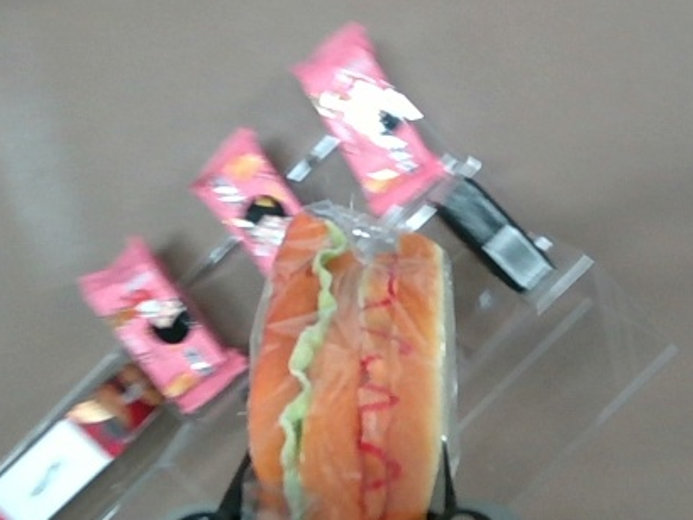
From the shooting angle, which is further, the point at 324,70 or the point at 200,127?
the point at 200,127

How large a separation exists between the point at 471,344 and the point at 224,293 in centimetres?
20.0

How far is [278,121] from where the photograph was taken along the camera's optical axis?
51.1 centimetres

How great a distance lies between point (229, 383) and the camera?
1.692ft

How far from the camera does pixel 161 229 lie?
52.5cm

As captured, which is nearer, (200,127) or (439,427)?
(439,427)

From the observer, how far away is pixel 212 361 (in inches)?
18.29

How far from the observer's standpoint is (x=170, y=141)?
51.8cm

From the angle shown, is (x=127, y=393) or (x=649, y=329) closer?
(x=127, y=393)

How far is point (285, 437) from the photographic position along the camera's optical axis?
134 mm

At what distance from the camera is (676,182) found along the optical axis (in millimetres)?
495

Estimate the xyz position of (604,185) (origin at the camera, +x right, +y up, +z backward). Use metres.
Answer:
(0.203, 0.059, -0.499)

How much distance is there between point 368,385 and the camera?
0.449ft

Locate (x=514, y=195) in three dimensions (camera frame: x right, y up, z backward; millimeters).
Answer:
(132, 51, -504)

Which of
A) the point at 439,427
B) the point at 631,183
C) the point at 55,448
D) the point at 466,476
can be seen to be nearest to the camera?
the point at 439,427

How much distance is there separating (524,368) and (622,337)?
8.3 cm

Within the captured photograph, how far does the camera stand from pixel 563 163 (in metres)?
0.50

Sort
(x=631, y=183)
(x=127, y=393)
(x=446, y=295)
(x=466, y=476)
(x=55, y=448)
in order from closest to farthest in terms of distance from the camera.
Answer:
(x=446, y=295)
(x=55, y=448)
(x=127, y=393)
(x=631, y=183)
(x=466, y=476)

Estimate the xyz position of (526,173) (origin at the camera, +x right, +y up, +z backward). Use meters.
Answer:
(0.141, 0.068, -0.502)

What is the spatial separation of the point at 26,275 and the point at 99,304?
0.365 feet

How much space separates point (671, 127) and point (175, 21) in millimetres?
396

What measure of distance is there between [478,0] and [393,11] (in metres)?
0.07

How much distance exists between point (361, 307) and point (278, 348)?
22mm
